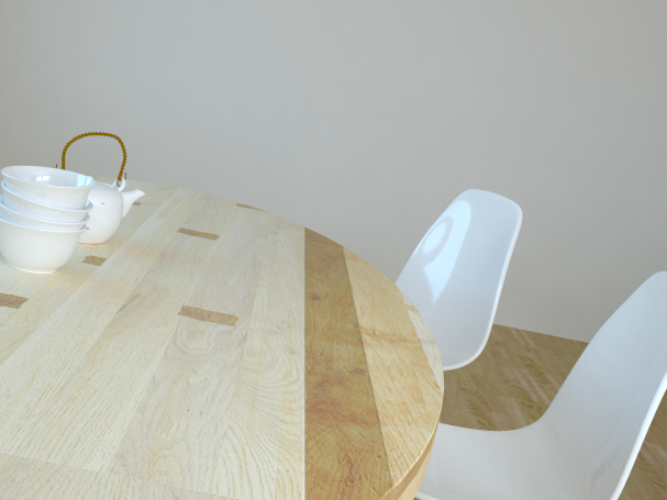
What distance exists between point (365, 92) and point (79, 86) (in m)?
1.47

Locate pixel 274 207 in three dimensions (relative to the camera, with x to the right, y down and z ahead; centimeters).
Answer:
(-31, -22, 506)

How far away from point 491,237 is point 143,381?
1603mm

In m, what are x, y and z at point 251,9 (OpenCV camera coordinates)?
(-0.42, -1.22, 4.87)

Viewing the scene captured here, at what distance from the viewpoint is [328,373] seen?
1.39 m

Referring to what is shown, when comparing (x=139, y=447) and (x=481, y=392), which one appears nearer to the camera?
(x=139, y=447)

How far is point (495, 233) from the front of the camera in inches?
104

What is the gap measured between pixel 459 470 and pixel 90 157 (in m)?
3.55

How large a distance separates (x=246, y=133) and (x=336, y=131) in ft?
1.53

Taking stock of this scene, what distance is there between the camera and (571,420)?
1.98 m

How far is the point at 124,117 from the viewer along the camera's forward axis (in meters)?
4.95

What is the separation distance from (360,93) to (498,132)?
2.42 feet

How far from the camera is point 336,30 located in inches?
193

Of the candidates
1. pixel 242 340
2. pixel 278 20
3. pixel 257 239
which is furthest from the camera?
pixel 278 20

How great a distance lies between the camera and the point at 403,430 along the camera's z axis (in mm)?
1228

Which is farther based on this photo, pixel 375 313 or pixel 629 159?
pixel 629 159

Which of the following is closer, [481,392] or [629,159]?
[481,392]

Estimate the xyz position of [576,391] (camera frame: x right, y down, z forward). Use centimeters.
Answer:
(49, 28, 200)

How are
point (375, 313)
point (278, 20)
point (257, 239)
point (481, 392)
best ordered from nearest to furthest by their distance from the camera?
point (375, 313) < point (257, 239) < point (481, 392) < point (278, 20)

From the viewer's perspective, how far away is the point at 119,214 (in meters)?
1.86

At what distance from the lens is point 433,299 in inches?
108

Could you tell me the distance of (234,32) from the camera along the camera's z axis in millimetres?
4885

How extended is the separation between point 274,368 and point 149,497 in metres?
0.46
